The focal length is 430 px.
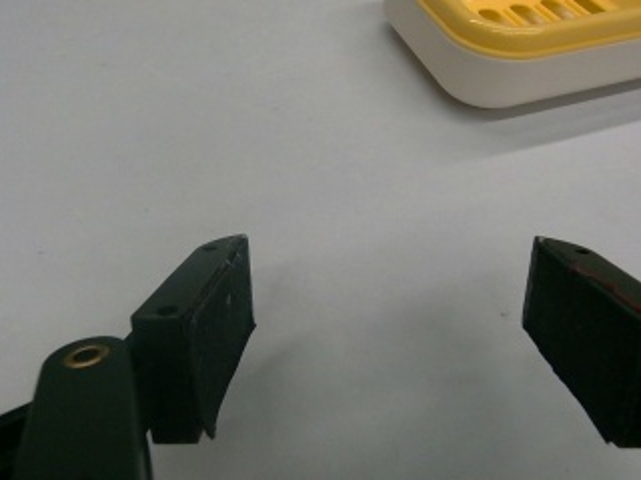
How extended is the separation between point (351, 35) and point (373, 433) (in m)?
0.177

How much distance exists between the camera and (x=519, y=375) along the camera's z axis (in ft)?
0.355

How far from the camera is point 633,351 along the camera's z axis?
0.063m

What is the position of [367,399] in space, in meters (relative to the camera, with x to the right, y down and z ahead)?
(0.012, 0.040, 0.106)

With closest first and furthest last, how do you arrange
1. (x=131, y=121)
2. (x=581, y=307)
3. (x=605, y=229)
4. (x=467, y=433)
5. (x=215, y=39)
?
(x=581, y=307), (x=467, y=433), (x=605, y=229), (x=131, y=121), (x=215, y=39)

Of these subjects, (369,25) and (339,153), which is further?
(369,25)

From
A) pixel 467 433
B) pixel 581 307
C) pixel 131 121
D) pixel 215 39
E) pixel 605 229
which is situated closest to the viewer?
pixel 581 307

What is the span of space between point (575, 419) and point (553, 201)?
73 millimetres

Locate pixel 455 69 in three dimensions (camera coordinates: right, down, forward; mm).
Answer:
(49, -62, 153)

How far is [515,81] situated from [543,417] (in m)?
0.112

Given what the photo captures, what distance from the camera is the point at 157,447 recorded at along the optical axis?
0.331 feet

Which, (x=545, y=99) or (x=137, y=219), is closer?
(x=137, y=219)

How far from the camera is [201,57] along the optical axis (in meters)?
0.196

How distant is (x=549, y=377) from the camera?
0.108 meters

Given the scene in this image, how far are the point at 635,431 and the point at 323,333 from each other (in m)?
0.072

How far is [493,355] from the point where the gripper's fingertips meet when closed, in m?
0.038

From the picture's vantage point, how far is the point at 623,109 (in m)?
0.171

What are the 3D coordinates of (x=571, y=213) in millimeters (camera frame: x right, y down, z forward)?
(84, -9, 139)

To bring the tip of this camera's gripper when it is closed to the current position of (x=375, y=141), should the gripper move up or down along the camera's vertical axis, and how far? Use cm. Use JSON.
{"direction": "up", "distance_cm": 4.3}

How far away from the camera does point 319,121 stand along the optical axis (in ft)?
0.553

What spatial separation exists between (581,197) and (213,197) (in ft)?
0.413

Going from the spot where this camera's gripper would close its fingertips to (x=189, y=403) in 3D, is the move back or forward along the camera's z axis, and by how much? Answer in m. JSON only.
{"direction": "back", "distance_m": 0.044}

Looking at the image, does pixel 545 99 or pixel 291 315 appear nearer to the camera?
pixel 291 315

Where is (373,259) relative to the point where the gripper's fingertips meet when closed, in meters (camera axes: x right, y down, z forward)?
(0.000, 0.000, 0.020)

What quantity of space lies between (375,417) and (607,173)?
0.122 meters

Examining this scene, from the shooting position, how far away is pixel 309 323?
11.9cm

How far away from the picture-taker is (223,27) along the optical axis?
211 millimetres
